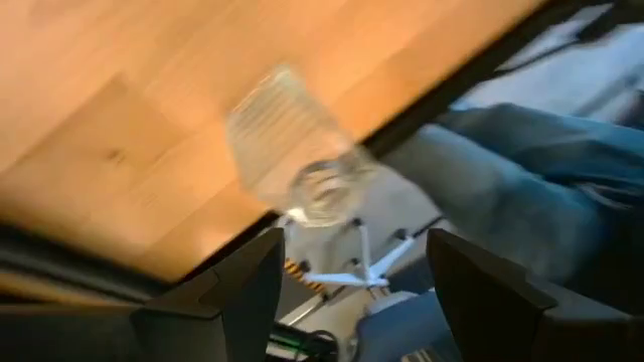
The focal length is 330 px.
Please report the distance between the lens and the surface at <214, 70>. Reply in plain English. Answer: Approximately 17.8 centimetres.
Please report the distance between the lens and the surface at <136, 235>. Reply in plain English. Answer: Approximately 22.7 centimetres.
Please report the distance between the lens and the surface at <310, 91>. Reply in plain English. Answer: Approximately 21.0 centimetres.
Please report the distance between the lens and the surface at <32, 190>. Reply in plain English. Answer: Approximately 17.9 centimetres.
